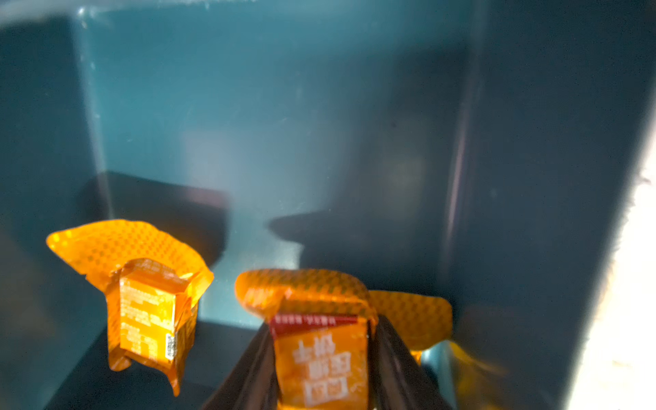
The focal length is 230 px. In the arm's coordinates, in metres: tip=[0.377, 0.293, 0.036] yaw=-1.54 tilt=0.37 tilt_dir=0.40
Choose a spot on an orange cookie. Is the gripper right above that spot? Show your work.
Orange cookie: at (319, 363)
Spot straight below the gripper: (324, 332)
Error right in the image ~ 0.001 m
Error up in the image ~ 0.003 m
Image right, in the arm's axes = (cos(yaw), sin(yaw)) = (cos(-1.54), sin(-1.54)) = (0.031, -1.000)
Image up, in the arm's axes = (-sin(yaw), cos(yaw)) = (1.000, 0.031)
Move = error right * image right + error up * image up = 0.001 * (0.031, -1.000) + 0.003 * (1.000, 0.031) = (0.003, -0.001) m
Goal = tip + move = (0.377, 0.293) + (0.003, -0.001) = (0.380, 0.292) m
Length of the move = sqrt(0.003**2 + (-0.001)**2) = 0.003 m
Lined up (within 0.02 m)? 0.003 < 0.02, so yes
